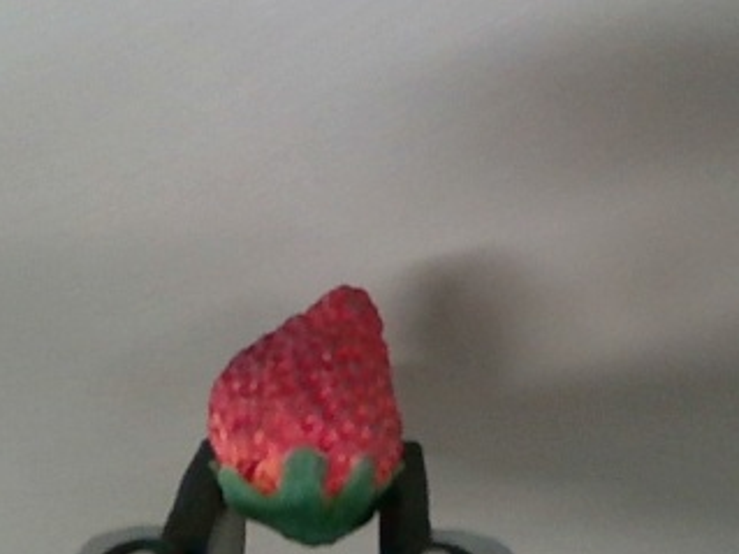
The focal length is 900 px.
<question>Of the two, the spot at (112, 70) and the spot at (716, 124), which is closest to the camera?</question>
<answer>The spot at (716, 124).</answer>
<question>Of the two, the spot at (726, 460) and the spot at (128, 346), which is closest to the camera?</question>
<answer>The spot at (726, 460).</answer>
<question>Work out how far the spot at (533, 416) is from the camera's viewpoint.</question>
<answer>19.1 cm.</answer>
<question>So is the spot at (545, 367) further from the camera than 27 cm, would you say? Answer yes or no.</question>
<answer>No.</answer>
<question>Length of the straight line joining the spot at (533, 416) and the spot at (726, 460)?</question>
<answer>3.8 cm.</answer>
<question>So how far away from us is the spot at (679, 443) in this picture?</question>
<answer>18.4 cm.</answer>
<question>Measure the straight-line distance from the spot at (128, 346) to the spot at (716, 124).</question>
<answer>13.7 cm.</answer>
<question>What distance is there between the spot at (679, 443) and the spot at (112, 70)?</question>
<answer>14.1 cm.</answer>
